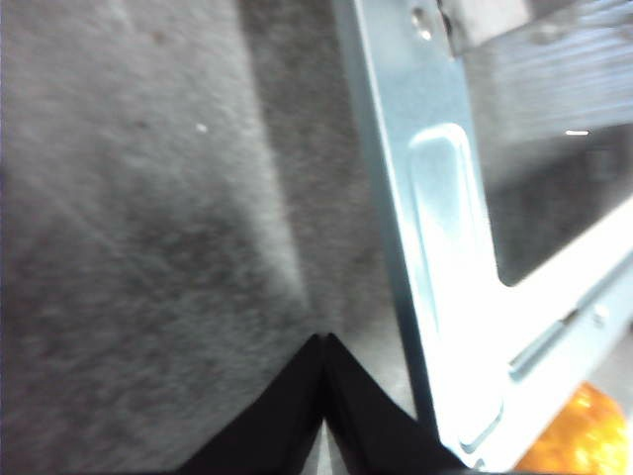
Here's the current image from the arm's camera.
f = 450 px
**What is the Euclidean distance between the dropped door near 435,228 and the point at 593,265, in millimetres?**
84

**Along the viewing direction, how far away is the point at 64,162, in millimetres?**
85

**I want to know how far the dropped door near 435,228 is from the camera. Give it in millimetres.**
94

**How far into the scene is the point at 200,452, counting from the camera, in millimetres?**
73

**Is it the table near 139,257 or the point at 582,94 that's farther from the camera?**
point at 582,94

**Camera distance of the point at 593,265, in millimetres?**
147

